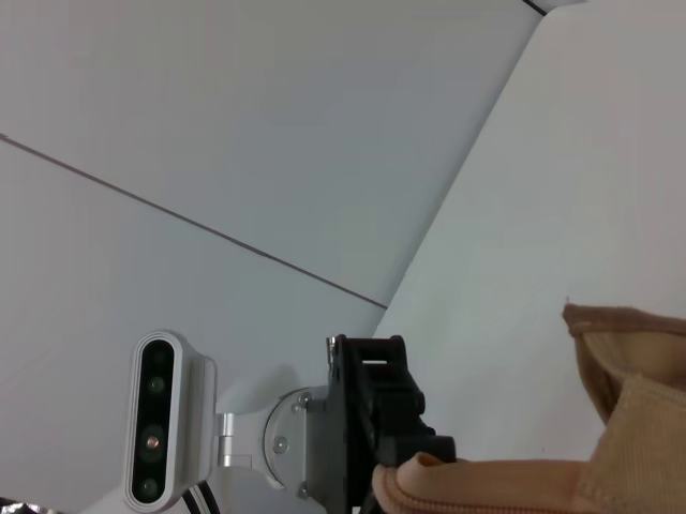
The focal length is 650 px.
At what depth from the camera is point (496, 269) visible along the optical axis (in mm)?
630

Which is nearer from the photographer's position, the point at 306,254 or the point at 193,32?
the point at 193,32

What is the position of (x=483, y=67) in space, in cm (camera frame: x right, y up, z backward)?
(15.5, 22.1, -75.7)

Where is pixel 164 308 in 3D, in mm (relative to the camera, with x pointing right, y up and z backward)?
(-213, -58, -747)

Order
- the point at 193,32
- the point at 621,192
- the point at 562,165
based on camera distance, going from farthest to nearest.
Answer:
the point at 193,32, the point at 562,165, the point at 621,192

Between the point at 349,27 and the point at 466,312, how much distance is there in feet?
1.091

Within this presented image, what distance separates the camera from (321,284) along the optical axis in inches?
31.11

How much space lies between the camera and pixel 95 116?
667mm

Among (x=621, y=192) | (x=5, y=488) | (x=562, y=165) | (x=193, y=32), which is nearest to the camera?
(x=621, y=192)

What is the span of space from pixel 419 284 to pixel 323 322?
0.456ft

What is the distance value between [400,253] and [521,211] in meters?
0.202

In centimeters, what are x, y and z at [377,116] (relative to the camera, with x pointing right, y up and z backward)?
(3.1, 16.3, -74.3)

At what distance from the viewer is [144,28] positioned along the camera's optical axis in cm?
65.5

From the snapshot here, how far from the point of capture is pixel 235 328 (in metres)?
0.777

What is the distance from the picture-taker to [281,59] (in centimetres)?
69.9

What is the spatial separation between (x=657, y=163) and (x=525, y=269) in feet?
0.475

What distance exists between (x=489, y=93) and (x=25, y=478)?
2.313 feet

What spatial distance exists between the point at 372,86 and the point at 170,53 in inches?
8.59

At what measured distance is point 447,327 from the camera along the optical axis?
664 mm

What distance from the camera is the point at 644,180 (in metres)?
0.505

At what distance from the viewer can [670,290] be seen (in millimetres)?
446

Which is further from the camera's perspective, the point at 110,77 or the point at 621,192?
the point at 110,77
